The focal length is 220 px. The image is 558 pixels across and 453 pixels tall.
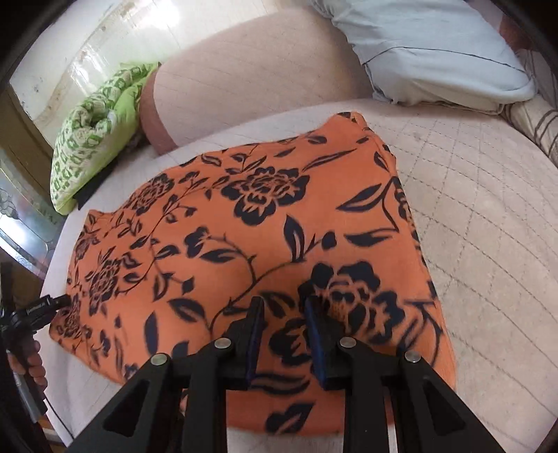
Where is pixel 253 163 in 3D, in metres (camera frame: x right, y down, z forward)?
(-0.027, -0.074, 0.186)

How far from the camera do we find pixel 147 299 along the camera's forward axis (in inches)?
4.89

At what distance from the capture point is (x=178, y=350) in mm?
98

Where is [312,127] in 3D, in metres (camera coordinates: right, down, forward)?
(0.041, -0.158, 0.257)

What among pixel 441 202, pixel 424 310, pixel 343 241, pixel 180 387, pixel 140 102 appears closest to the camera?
pixel 180 387

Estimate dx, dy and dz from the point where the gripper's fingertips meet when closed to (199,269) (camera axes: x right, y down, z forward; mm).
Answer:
(-54, -21, 1)

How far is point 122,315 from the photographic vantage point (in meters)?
0.12

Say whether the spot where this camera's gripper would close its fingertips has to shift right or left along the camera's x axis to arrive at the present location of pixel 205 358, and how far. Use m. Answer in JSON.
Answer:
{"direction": "left", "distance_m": 0.028}

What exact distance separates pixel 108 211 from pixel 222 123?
1.007 feet

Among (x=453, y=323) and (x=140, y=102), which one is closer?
(x=453, y=323)

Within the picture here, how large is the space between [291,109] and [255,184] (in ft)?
0.96

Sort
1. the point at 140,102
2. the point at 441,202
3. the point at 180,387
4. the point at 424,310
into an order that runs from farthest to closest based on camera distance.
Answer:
the point at 140,102 → the point at 441,202 → the point at 424,310 → the point at 180,387

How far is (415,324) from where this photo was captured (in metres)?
0.08

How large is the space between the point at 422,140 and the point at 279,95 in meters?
0.28

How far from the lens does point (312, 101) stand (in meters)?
0.34

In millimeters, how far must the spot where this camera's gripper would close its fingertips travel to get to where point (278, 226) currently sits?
48

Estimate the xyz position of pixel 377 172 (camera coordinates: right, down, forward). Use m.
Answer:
(0.061, -0.046, 0.123)

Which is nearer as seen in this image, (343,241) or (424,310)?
(424,310)

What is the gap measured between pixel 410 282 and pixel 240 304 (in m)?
0.09

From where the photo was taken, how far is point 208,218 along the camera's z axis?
15.7cm

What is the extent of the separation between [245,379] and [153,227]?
167 millimetres

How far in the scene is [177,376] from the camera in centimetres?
6.1

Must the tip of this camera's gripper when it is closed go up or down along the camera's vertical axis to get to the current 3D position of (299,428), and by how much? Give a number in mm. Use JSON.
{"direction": "down", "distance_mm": 50}

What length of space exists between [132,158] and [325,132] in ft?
1.77

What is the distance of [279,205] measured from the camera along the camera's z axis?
142 millimetres

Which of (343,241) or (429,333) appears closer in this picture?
(429,333)

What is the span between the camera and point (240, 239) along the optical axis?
137 mm
